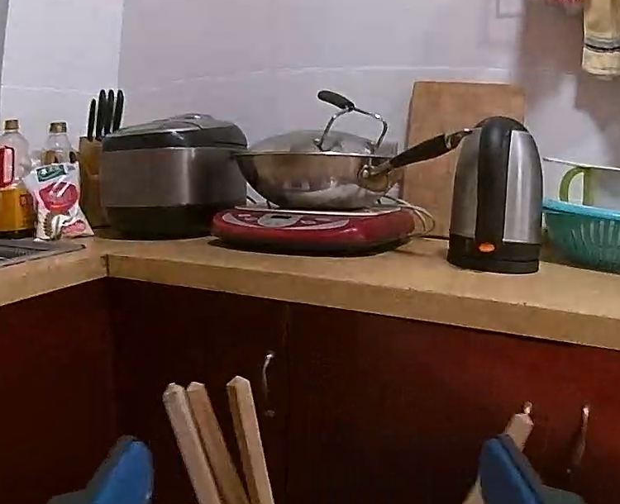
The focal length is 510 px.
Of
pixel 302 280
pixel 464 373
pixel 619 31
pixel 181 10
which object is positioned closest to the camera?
pixel 464 373

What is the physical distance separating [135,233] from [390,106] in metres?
0.641

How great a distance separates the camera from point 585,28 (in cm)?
88.3

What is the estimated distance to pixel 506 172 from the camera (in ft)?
2.241

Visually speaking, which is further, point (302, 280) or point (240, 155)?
point (240, 155)

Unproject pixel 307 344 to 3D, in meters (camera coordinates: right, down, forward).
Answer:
(-0.003, 0.124, 0.680)

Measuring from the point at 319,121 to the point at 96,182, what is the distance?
552mm

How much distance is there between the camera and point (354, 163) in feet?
2.771

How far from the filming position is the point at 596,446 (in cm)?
52.5

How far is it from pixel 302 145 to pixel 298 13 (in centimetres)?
58.4

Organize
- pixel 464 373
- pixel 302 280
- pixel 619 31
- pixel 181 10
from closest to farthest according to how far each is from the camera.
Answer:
pixel 464 373 < pixel 302 280 < pixel 619 31 < pixel 181 10

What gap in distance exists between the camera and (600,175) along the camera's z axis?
81.1cm

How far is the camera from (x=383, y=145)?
2.776 feet

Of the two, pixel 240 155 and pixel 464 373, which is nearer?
pixel 464 373

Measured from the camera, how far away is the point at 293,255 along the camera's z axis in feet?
2.639

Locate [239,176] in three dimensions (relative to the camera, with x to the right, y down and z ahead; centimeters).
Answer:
(-14.4, -15.6, 103.1)

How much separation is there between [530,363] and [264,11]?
112.3 cm

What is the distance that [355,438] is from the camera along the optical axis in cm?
66.2

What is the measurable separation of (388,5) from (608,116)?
0.568 meters

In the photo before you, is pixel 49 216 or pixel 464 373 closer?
pixel 464 373

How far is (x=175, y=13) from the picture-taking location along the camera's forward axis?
139.1cm

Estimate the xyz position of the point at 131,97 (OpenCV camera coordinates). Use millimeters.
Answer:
(-561, -498, 1496)

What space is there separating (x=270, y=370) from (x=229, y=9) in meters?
1.060
